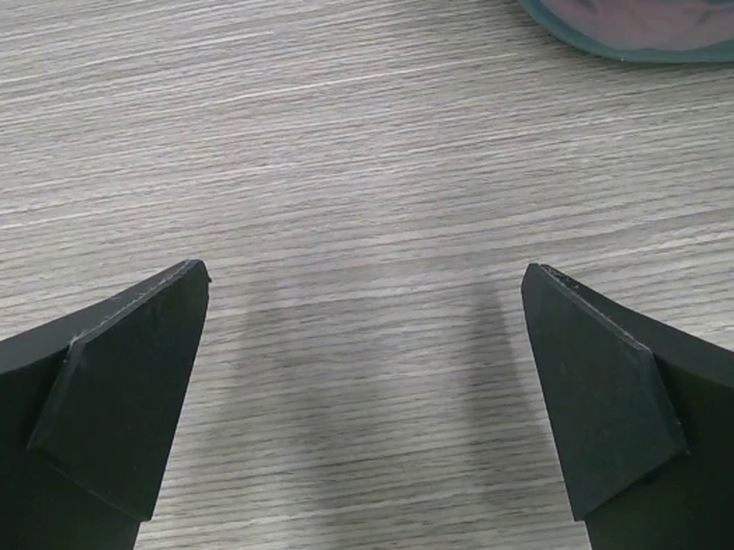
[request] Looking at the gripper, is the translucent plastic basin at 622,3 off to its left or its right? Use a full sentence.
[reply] Relative to the end effector, the translucent plastic basin at 622,3 falls on the right.
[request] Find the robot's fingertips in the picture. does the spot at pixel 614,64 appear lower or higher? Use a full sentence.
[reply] In the picture, the spot at pixel 614,64 appears higher than the robot's fingertips.
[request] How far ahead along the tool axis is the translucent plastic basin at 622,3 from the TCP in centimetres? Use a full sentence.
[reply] The axial distance from the jaws to the translucent plastic basin at 622,3 is 7.6 cm.
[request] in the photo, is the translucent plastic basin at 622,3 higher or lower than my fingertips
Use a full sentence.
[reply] The translucent plastic basin at 622,3 is higher in the photo.
